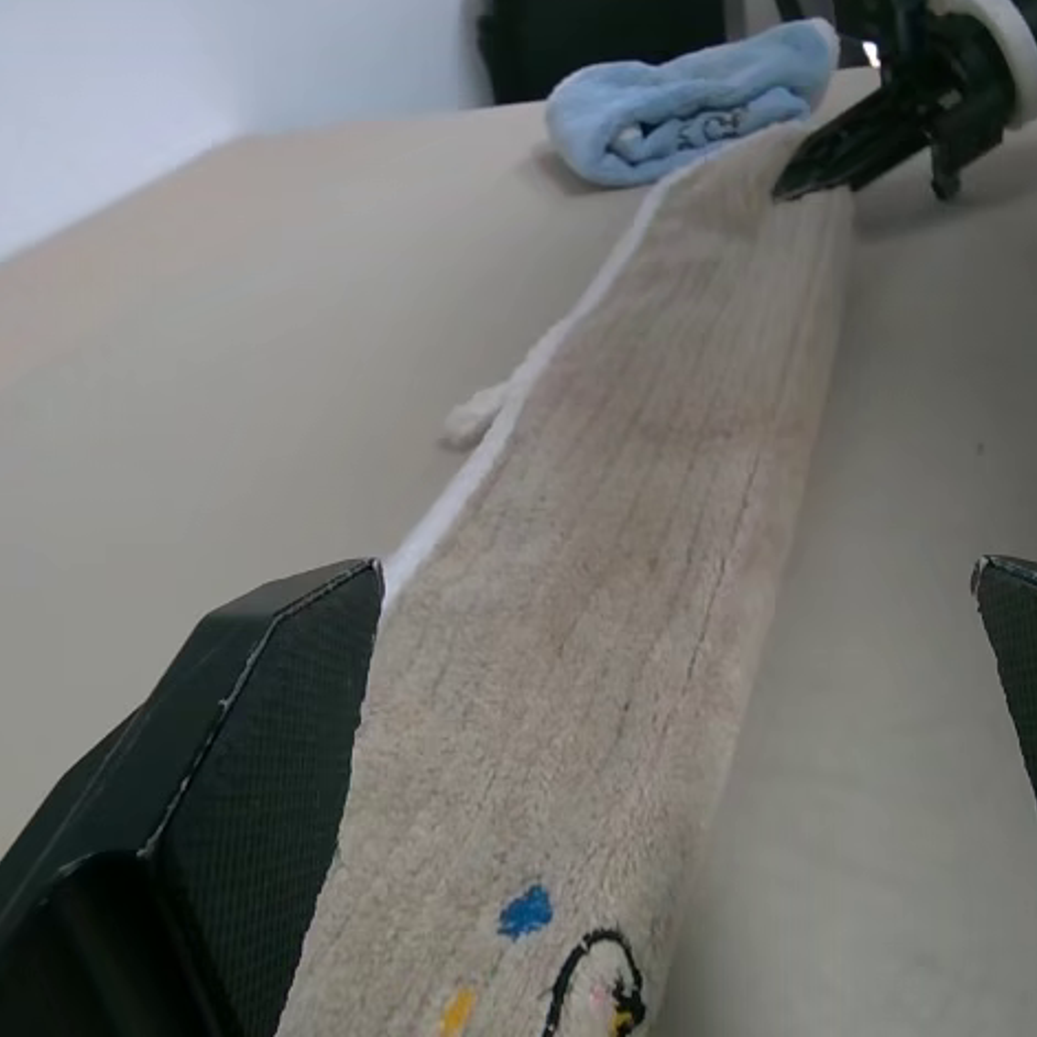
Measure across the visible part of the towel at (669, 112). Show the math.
Physical size ~ 17.3 cm
Endpoints: (550, 139), (827, 78)
Apparent size = sqrt((827 - 550)**2 + (139 - 78)**2) = 284 px
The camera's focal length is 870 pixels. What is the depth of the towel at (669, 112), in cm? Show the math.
Depth = focal length * physical size / apparent size = 870 * 17.3 / 284 = 53.0 cm
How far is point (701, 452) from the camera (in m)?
0.259
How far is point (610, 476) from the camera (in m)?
0.255
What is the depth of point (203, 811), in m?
0.061
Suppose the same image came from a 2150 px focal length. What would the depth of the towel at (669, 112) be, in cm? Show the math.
Depth = focal length * physical size / apparent size = 2150 * 17.3 / 284 = 131.0 cm
